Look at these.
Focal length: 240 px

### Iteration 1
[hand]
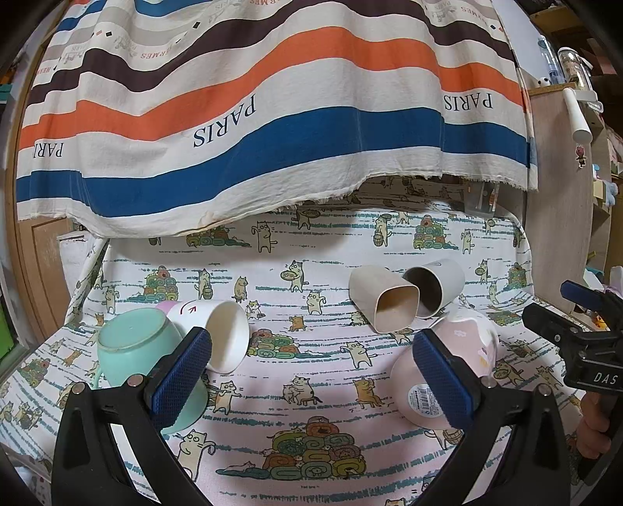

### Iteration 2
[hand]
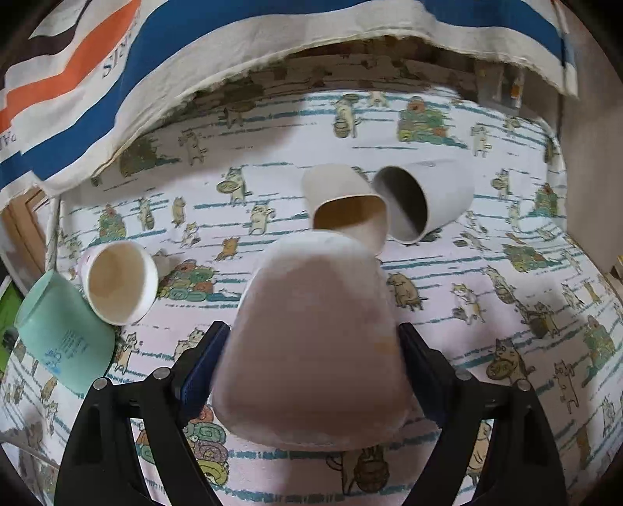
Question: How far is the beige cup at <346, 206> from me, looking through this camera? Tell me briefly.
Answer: Maybe 0.259 m.

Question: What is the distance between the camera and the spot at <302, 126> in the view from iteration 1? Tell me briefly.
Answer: The spot at <302, 126> in the view from iteration 1 sits about 0.253 m away.

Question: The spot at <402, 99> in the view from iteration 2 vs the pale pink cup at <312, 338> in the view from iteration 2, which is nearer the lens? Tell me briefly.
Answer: The pale pink cup at <312, 338> in the view from iteration 2 is the nearer one.

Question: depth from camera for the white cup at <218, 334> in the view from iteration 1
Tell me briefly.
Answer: The depth is 0.267 m.

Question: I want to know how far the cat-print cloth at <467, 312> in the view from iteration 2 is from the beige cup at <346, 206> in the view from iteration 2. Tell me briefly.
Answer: That's roughly 0.165 m.

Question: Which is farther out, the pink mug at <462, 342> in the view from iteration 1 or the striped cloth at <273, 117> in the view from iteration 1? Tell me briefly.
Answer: The farther one is the striped cloth.

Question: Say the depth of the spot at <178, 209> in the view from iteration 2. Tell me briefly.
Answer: Around 0.302 m.

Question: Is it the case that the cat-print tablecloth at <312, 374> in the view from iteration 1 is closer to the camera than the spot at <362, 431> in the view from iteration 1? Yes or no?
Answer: no

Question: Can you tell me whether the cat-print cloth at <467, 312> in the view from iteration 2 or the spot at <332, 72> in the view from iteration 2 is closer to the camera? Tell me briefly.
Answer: Closer: the cat-print cloth at <467, 312> in the view from iteration 2

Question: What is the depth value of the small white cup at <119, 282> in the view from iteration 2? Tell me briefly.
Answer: Maybe 0.208 m.

